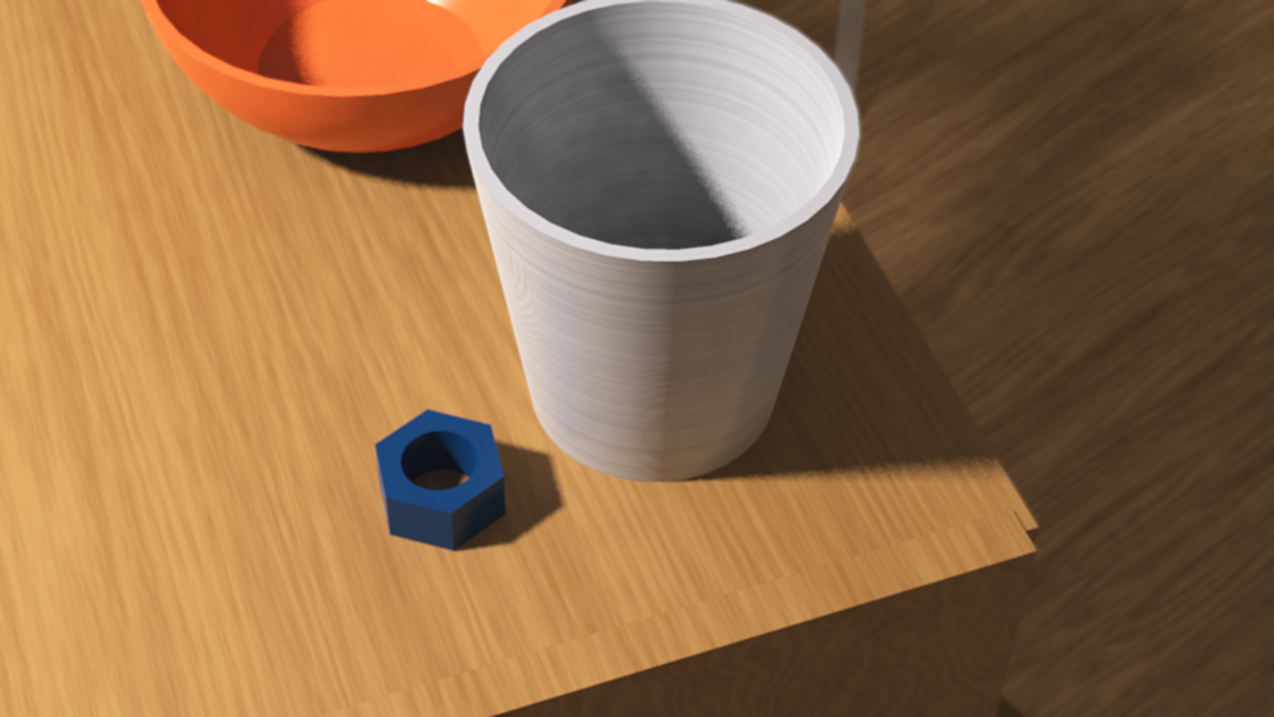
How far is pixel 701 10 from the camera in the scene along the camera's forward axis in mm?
484

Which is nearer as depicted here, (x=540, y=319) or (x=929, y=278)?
(x=540, y=319)

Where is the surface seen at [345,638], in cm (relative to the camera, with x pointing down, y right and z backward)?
(5.9, -6.1, -47.3)

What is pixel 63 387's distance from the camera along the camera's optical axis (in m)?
0.518

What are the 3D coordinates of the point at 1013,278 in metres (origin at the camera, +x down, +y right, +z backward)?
(-0.091, 0.429, -2.574)

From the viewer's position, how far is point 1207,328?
99.50 inches

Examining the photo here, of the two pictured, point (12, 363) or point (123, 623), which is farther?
point (12, 363)

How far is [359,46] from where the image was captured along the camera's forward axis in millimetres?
592

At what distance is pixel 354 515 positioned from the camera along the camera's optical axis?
0.495 meters

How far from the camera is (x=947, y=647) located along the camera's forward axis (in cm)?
50.8

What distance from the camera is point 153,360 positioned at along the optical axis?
20.63 inches

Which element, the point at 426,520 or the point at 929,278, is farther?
the point at 929,278

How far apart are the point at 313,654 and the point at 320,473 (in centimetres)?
4.8

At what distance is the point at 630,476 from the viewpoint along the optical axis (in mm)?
501

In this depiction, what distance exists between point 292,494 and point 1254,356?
7.025ft

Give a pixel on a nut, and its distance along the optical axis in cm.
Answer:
(434, 452), 49.9 cm

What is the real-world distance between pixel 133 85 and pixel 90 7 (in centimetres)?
3.5

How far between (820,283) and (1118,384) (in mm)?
1986
